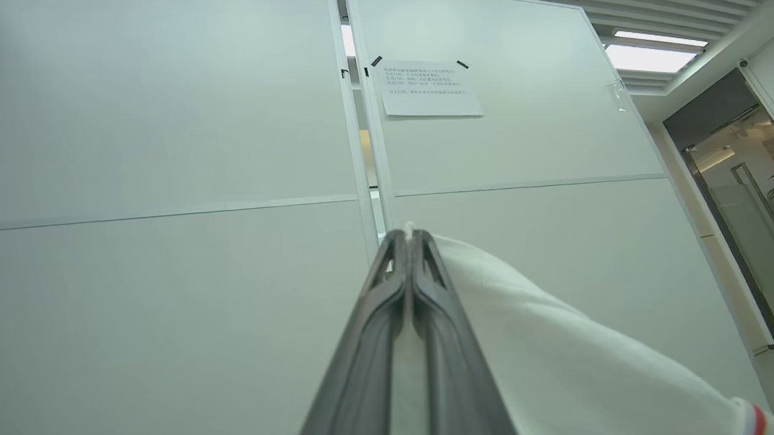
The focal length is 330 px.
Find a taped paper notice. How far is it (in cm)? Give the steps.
Position in the image: (428, 86)
Edge pixels: (376, 87), (474, 89)
Span in the image = √((474 − 376)² + (89 − 87)²) = 98 px
Physical span ≈ 24.9 cm
Distance = focal length × physical span ÷ span in the image = 330 × 24.9 ÷ 98 = 83.8 cm
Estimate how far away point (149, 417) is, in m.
0.46
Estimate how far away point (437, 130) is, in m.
0.75
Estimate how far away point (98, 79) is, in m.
0.63
